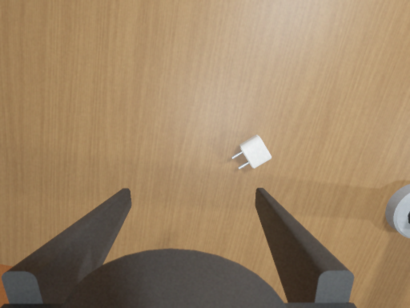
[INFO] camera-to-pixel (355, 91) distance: 31.6 centimeters.
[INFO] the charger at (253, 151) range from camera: 31.6 centimeters.
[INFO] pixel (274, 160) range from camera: 34.5 centimeters.
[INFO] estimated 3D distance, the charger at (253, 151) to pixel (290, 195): 10.5 centimeters.
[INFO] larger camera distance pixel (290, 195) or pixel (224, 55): Pixel (290, 195).
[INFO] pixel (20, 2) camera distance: 30.0 centimeters.
